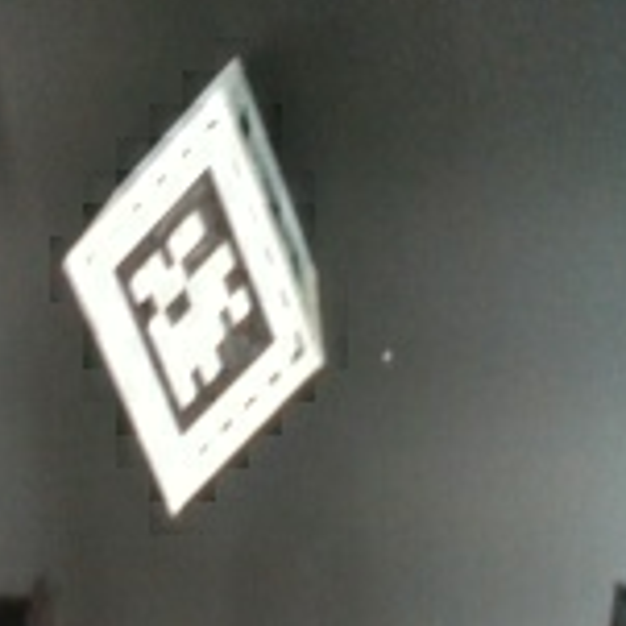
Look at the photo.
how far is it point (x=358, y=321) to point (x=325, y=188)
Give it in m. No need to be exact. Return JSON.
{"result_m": 0.02}
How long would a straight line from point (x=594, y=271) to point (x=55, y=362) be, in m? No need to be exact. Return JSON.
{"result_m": 0.11}
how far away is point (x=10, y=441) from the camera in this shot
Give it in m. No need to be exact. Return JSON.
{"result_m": 0.14}
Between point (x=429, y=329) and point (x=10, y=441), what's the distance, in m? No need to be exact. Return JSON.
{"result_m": 0.09}
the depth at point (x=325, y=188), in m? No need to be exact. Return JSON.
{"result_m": 0.14}
